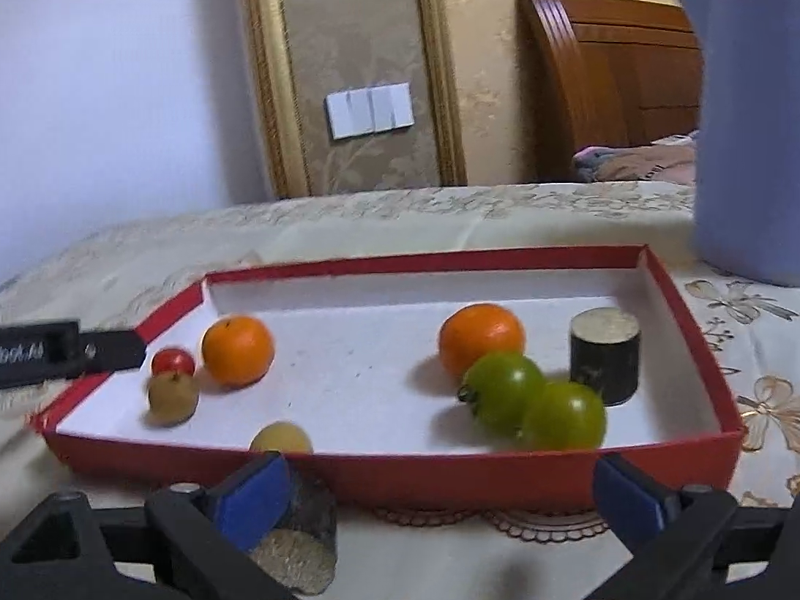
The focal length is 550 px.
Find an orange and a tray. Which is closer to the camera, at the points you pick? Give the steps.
Orange: at (478, 329), depth ≈ 26.1 cm
Tray: at (356, 372), depth ≈ 29.8 cm
Depths: 26.1 < 29.8
Answer: orange
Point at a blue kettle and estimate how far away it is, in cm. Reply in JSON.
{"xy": [787, 178], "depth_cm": 31.5}
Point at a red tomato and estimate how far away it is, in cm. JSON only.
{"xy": [169, 359], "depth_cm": 29.4}
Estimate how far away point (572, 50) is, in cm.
113.3
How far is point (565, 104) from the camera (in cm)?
113.9
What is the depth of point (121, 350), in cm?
19.0
